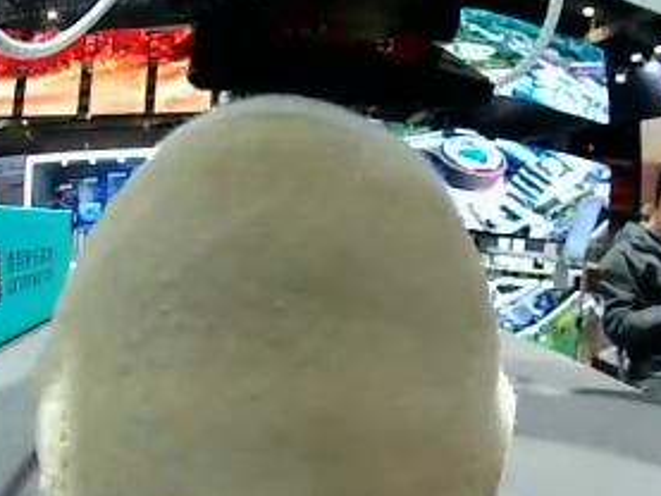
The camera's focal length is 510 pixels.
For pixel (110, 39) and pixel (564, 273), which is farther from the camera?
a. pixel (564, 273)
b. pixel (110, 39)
b
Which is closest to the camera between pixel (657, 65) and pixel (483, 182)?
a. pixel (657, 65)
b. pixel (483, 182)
b
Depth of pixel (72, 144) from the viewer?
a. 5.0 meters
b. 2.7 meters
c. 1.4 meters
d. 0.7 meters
a
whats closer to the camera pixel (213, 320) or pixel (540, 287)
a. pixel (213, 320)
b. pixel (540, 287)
a
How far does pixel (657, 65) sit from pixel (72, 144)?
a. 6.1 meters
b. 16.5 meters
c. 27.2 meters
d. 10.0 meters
a
